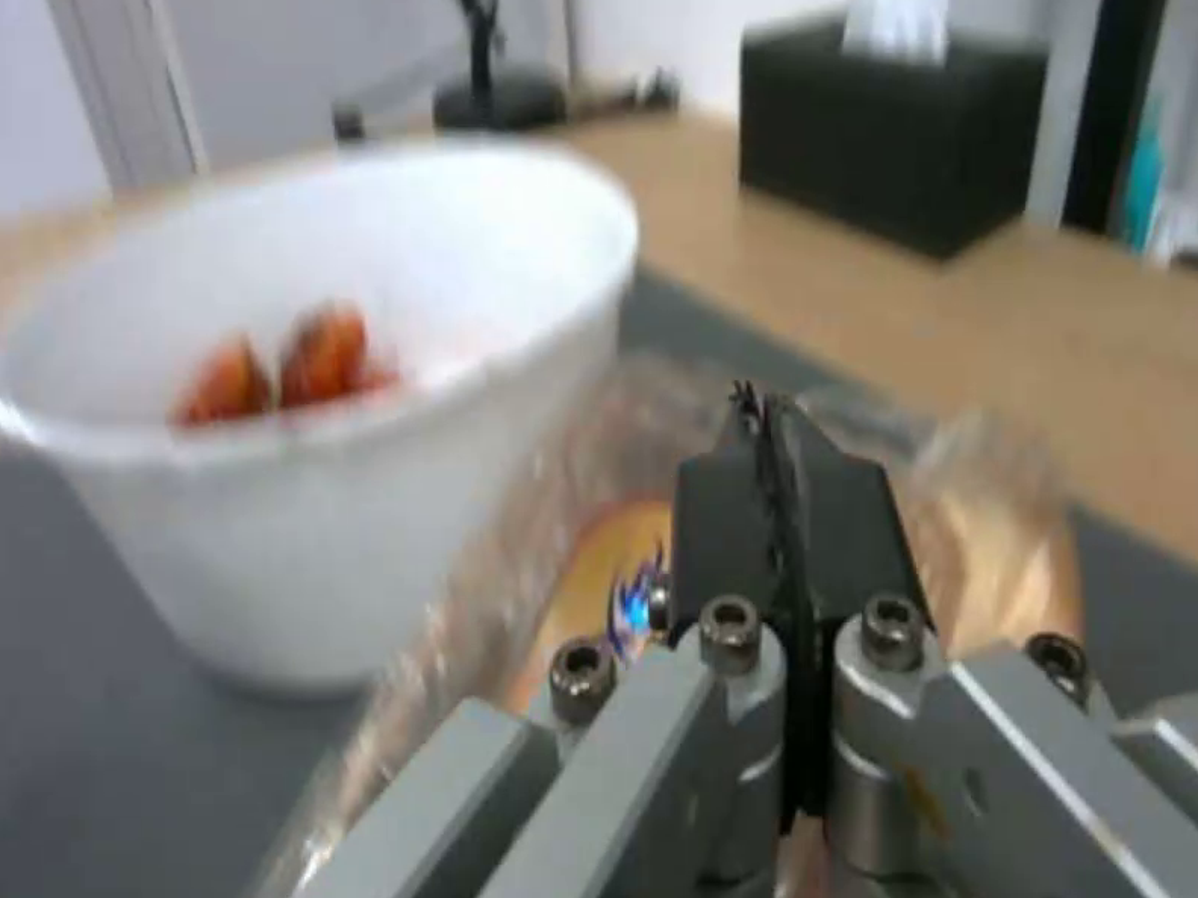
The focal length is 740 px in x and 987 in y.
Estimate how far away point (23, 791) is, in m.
0.249
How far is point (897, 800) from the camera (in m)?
0.088
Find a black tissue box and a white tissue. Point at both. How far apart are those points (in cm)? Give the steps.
Black tissue box: at (912, 150), depth ≈ 52.5 cm
White tissue: at (888, 21), depth ≈ 56.7 cm
Offset in the image plane ≈ 8.7 cm
Depth offset = 56.7 − 52.5 = 4.2 cm
Distance = √(offset in the image plane² + depth offset²) = √(8.7² + 4.2²) = 9.7 cm
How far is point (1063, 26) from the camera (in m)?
0.751
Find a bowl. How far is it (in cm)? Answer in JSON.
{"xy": [291, 541], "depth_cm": 22.5}
